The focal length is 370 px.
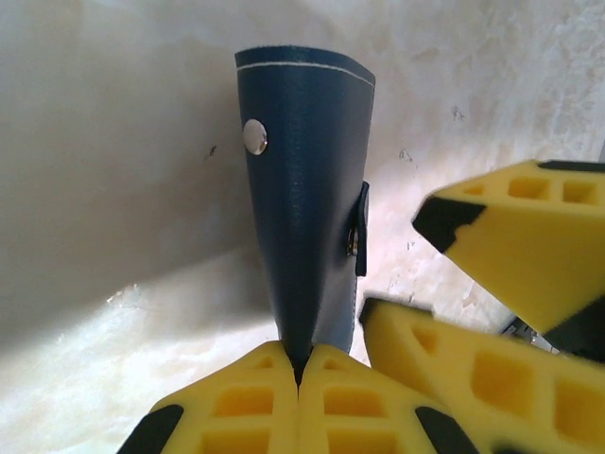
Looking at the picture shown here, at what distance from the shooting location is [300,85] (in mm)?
69

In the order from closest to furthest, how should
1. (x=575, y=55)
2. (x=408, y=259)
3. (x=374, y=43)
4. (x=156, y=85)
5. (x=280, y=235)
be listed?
1. (x=280, y=235)
2. (x=156, y=85)
3. (x=374, y=43)
4. (x=408, y=259)
5. (x=575, y=55)

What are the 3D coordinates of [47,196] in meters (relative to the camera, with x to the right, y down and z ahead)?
(-0.059, -0.008, 0.087)

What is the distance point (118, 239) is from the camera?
0.101m

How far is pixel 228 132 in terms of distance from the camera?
11.4cm

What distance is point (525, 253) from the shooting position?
0.354ft

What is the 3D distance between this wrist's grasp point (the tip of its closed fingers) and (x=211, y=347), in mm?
51

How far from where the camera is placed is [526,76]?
10.17 inches

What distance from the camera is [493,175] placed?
112mm

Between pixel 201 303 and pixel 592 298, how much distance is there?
11.9 cm

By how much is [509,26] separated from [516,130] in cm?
7.9

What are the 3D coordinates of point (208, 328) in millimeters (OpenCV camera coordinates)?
(-31, 34, 130)

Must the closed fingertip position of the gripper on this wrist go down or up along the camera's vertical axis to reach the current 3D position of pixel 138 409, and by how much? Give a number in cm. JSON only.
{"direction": "down", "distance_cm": 2.3}

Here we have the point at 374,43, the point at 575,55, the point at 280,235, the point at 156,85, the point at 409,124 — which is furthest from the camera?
the point at 575,55

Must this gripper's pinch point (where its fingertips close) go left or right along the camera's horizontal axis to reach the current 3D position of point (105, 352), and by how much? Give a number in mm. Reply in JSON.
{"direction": "left", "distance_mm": 56}

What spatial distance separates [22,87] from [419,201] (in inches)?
7.03

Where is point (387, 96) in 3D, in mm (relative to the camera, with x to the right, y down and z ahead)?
(39, -58, 161)

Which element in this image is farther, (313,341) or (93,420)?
(93,420)

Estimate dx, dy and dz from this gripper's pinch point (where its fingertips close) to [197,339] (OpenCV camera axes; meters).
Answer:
(-0.035, 0.003, 0.034)

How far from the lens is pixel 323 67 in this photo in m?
0.071

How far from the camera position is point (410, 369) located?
7.3cm

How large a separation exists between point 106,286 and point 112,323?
0.47 inches

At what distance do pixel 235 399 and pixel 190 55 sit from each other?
0.087 metres

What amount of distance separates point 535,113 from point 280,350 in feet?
1.002

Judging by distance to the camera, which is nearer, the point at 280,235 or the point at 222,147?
the point at 280,235

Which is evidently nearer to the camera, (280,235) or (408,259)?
(280,235)

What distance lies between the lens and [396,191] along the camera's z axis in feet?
0.610
